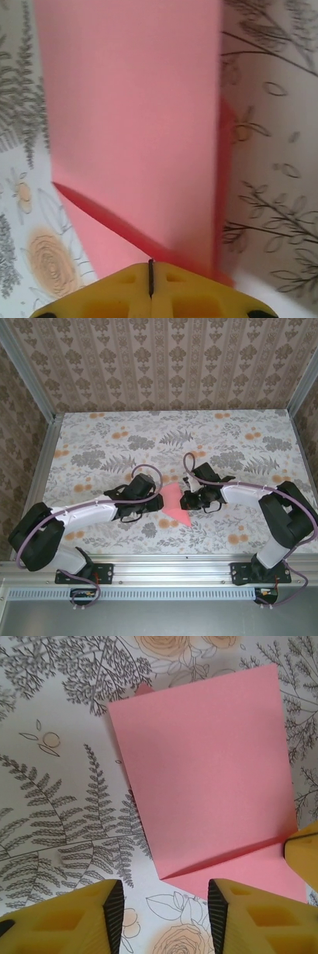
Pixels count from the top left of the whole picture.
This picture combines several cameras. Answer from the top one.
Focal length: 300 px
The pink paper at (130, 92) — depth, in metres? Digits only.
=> 0.111
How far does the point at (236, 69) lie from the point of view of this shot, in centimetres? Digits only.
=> 9.1
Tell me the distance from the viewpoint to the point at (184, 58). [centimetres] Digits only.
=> 9.6
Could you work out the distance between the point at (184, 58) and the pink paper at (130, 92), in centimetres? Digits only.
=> 2.5
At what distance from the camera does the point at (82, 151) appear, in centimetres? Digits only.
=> 13.0
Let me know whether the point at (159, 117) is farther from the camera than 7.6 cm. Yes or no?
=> Yes.
